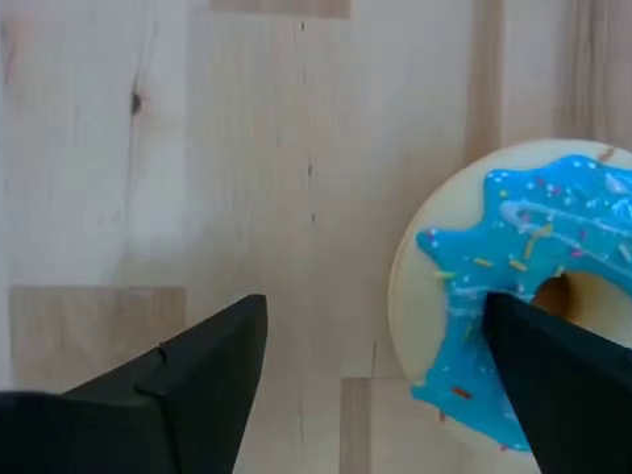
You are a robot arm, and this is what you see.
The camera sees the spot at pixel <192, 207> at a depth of 4.7 inches.
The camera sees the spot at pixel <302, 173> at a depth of 4.7 inches.
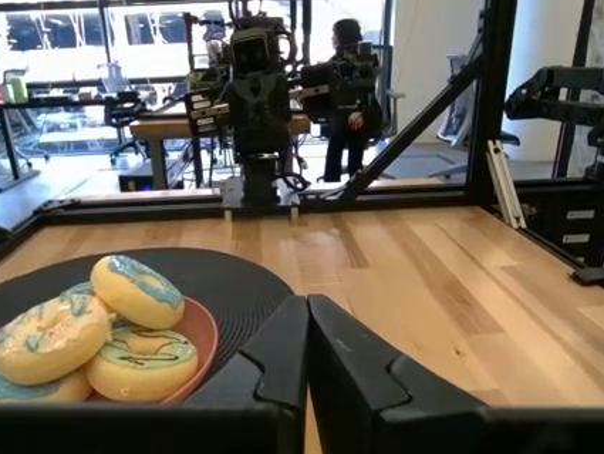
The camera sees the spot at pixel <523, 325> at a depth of 17.7 inches.
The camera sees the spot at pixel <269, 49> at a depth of 22.2 inches.
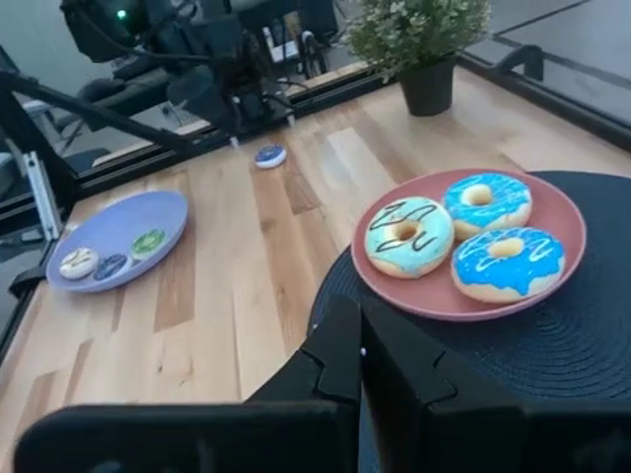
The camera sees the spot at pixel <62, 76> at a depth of 137.0 inches.
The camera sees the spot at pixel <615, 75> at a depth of 86.2 inches.
